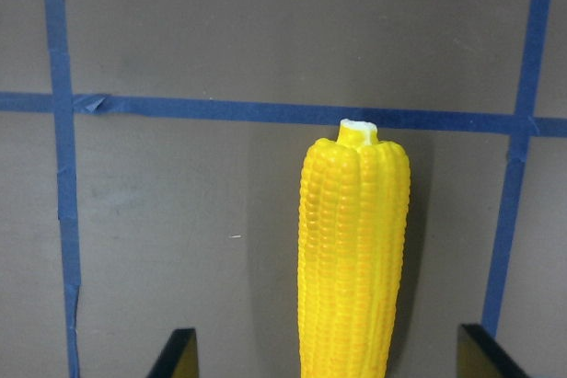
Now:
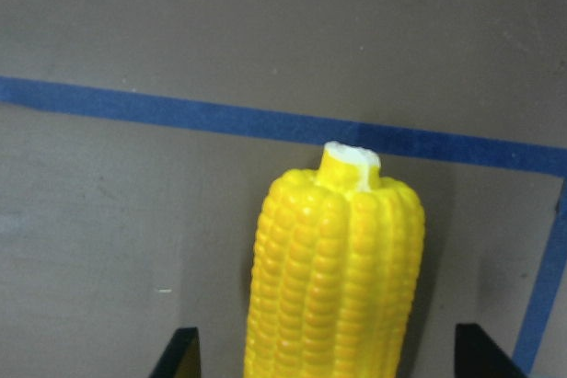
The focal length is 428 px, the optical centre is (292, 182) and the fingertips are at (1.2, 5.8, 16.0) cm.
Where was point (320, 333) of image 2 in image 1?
[347, 235]
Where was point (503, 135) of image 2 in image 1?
[463, 108]
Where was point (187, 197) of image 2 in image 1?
[249, 168]
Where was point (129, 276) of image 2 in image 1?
[211, 228]
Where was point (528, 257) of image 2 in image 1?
[491, 194]
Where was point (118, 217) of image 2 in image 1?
[202, 186]
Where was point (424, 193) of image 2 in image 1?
[411, 153]
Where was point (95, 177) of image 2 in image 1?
[186, 160]
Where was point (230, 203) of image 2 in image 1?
[278, 170]
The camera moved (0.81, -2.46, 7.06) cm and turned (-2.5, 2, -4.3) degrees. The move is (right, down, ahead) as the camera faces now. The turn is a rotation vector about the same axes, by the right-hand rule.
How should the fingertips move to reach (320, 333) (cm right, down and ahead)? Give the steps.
Match in image 1: (347, 235)
Lens distortion: small
Without the rotation = (347, 235) rotated by (2.5, -2, 4.3) degrees = (328, 219)
Shift in y = 219 − 333 = -114 px
Pixels from centre = 219 − 182 = 37 px
Depth = (focal length × move down − pixels from centre × move ahead) ÷ shift = (428 × (-2.46) − 37 × 7.06) ÷ (-114) = (-1052.88 − 261.22) ÷ (-114) = -1314.1 ÷ (-114) = 11.5 cm
Right of the camera = (x − centre x) × depth ÷ focal length = (320 − 292) × 11.5 ÷ 428 = 0.8 cm
Down from the camera = (y − centre y) × depth ÷ focal length = (333 − 182) × 11.5 ÷ 428 = 4.1 cm
Offset = (right, down, depth) − fingertips = (0.8, 4.1, 11.5) − (1.2, 5.8, 16.0) = (-0.4, -1.7, -4.5) cm
If I closed now, would that point be between the fingertips? no
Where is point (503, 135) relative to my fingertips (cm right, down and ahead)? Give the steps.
Match in image 1: (463, 108)
Lens distortion: small
Without the rotation = (463, 108) rotated by (2.5, -2, 4.3) degrees = (453, 102)
Shift in x = 453 − 503 = -50 px
Pixels from centre = 453 − 292 = 161 px
Depth = (focal length × move right − pixels from centre × move ahead) ÷ shift = (428 × 0.81 − 161 × 7.06) ÷ (-50) = (346.68 − 1136.66) ÷ (-50) = -789.98 ÷ (-50) = 15.8 cm
Right of the camera = (x − centre x) × depth ÷ focal length = (503 − 292) × 15.8 ÷ 428 = 7.8 cm
Down from the camera = (y − centre y) × depth ÷ focal length = (135 − 182) × 15.8 ÷ 428 = -1.7 cm
Offset = (right, down, depth) − fingertips = (7.8, -1.7, 15.8) − (1.2, 5.8, 16.0) = (6.6, -7.5, -0.2) cm
If I closed now, would that point be between the fingertips? no
